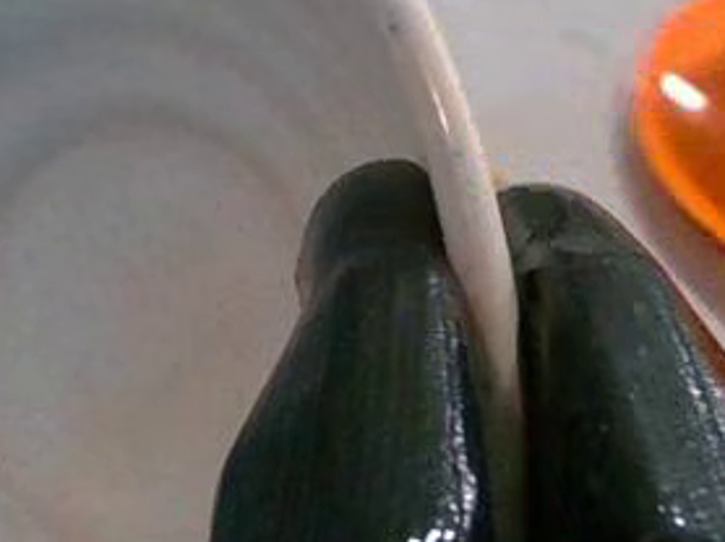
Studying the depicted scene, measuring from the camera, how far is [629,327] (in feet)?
0.222

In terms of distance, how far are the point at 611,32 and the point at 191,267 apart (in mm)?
313

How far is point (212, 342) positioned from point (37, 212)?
33 mm

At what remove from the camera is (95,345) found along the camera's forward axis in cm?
14.5

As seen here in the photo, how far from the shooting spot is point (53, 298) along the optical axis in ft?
0.484

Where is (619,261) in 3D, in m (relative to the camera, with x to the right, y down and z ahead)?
(0.018, -0.001, 0.073)

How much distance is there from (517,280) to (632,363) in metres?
0.012

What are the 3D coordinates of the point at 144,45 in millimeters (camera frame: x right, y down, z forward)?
(-27, -28, 131)

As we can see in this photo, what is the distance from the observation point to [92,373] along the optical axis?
145mm

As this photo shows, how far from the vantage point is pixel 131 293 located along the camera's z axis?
141 millimetres

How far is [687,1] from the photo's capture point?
42.4 cm

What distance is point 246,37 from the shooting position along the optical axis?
11.9 cm

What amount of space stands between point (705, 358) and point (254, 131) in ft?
0.236

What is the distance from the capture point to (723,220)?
0.291m

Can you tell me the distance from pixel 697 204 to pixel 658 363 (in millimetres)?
244

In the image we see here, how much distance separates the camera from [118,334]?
0.469 ft

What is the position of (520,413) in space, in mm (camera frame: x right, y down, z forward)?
(10, 9, 71)
